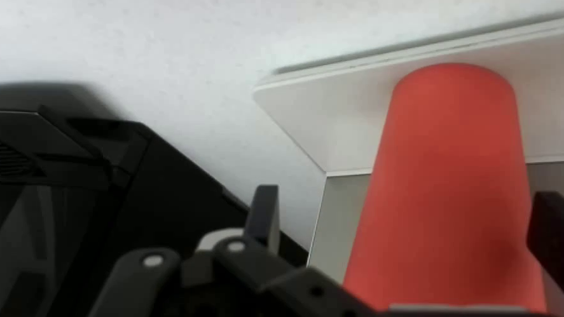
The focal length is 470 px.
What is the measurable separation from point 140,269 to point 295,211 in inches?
14.07

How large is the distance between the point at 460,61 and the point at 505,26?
1.10 inches

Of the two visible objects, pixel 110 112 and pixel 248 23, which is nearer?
pixel 248 23

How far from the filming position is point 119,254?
13.62 inches

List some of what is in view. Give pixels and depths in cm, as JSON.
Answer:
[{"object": "cup", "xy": [450, 176], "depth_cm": 16.3}]

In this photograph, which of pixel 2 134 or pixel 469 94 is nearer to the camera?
pixel 469 94

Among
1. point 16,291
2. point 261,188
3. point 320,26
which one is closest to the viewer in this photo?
point 261,188

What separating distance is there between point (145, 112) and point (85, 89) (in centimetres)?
4.4

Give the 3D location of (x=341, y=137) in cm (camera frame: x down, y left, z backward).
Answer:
(-1.3, -3.6, -27.9)

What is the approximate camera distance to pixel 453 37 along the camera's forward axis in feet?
0.713

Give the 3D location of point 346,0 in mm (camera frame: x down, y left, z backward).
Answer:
(-74, -30, -216)

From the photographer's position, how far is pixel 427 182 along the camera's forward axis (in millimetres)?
165

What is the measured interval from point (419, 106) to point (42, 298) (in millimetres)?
263

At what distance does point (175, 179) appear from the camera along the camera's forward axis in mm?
396

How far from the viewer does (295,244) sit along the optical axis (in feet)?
1.748

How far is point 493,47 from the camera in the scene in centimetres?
19.0

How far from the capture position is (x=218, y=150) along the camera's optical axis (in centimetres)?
38.3

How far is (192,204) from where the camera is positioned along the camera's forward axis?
411 mm
